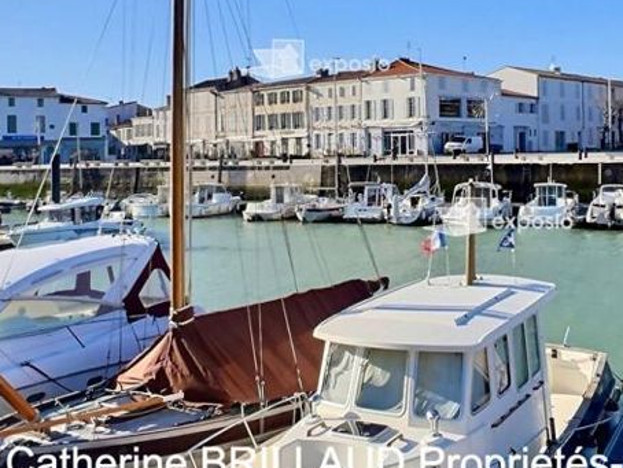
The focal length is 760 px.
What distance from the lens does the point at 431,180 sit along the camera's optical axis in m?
57.3

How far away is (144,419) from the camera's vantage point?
379 inches

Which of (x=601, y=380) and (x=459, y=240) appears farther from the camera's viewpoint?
(x=459, y=240)

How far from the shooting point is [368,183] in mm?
56965

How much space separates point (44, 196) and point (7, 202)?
346 centimetres

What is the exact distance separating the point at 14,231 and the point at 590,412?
38769mm

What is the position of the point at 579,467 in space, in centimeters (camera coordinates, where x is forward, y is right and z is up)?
(878, 311, -266)

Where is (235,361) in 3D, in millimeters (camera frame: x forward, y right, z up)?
(10289, -933, -1605)

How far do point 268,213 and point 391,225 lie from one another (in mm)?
8781

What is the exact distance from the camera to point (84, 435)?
29.6 ft

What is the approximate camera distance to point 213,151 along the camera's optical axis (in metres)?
79.8

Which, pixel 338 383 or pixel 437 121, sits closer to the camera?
pixel 338 383

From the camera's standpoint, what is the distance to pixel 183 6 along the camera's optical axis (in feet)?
42.1

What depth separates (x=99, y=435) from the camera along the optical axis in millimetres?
8981

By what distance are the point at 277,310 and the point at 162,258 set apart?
4032 mm

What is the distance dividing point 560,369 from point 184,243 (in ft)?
21.0

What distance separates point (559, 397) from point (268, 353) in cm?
458

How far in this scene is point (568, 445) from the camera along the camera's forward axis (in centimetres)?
920

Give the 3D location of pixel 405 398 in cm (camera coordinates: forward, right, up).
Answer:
(760, 95, -158)

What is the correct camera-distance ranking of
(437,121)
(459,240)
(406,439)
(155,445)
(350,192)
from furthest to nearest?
(437,121)
(350,192)
(459,240)
(155,445)
(406,439)

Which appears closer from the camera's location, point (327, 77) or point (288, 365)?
point (288, 365)

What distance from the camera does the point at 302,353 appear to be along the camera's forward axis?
10.9 meters

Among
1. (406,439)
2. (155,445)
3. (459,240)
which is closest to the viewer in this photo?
(406,439)
